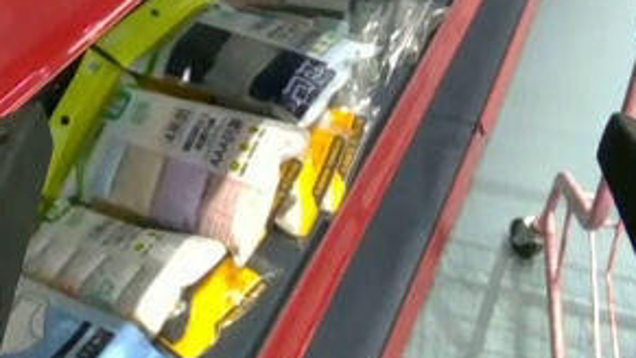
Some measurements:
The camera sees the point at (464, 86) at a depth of 1.44 m.
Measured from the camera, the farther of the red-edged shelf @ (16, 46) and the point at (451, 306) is the point at (451, 306).
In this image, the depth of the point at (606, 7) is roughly 1.88 m.
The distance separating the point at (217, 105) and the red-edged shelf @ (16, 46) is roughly 0.49 m.
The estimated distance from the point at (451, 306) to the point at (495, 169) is 0.35 m.
